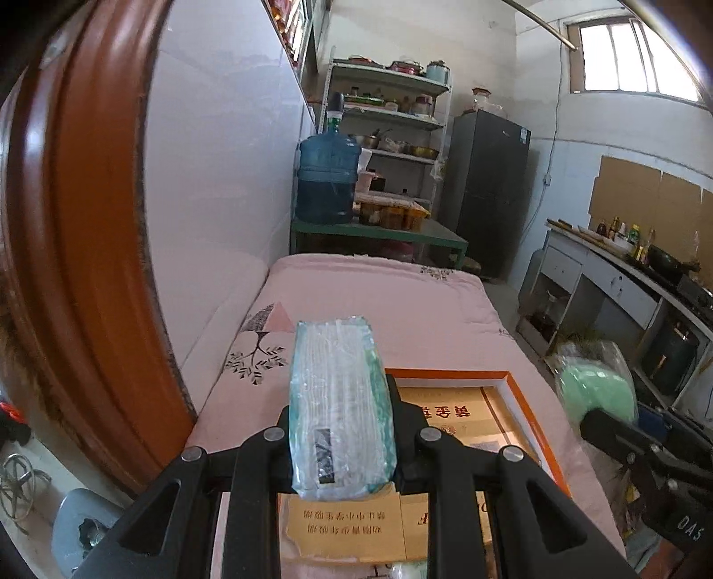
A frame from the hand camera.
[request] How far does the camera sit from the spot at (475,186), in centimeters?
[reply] 190.1
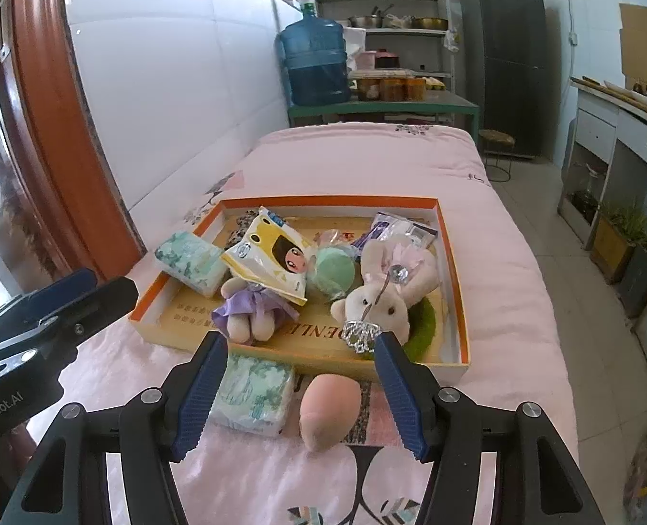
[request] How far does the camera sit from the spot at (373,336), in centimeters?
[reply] 19.3
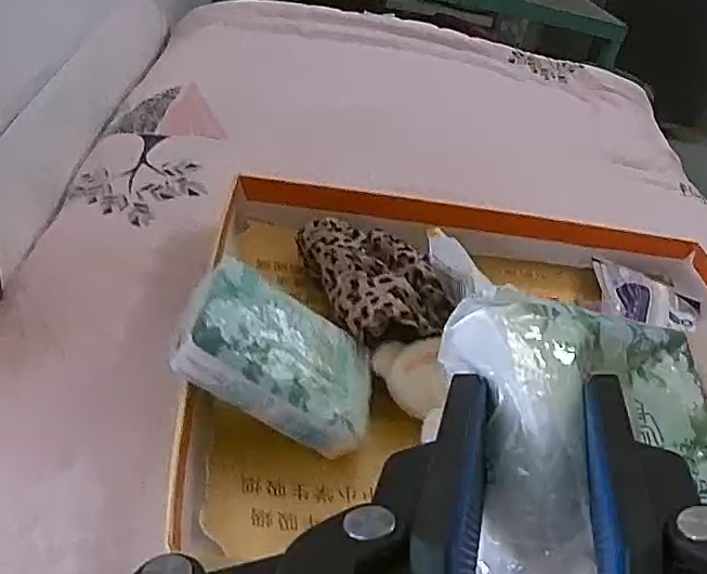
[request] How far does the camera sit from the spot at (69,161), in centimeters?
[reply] 41.9
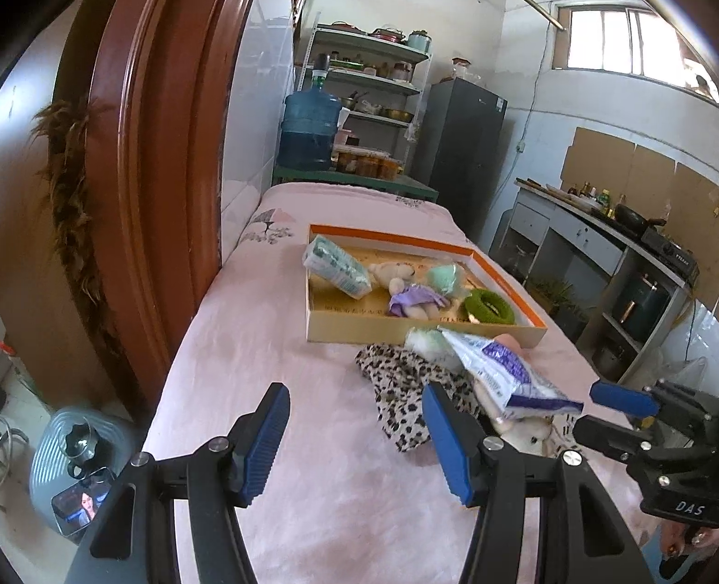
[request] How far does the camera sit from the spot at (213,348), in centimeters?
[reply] 22.3
